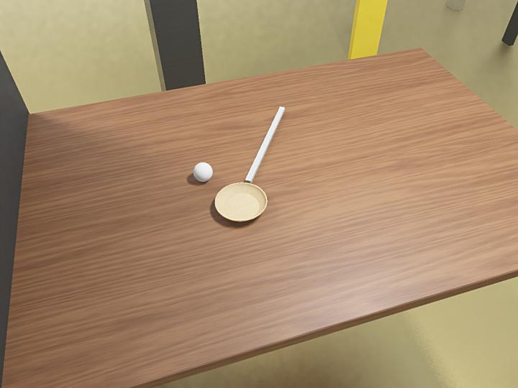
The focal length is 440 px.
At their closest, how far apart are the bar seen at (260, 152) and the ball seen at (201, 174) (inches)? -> 2.9 in
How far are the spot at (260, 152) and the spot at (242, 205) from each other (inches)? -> 6.8 in
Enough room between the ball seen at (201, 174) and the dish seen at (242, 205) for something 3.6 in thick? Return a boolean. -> False
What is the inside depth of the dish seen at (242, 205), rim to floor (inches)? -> 0.7 in
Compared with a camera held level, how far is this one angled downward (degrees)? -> 46°
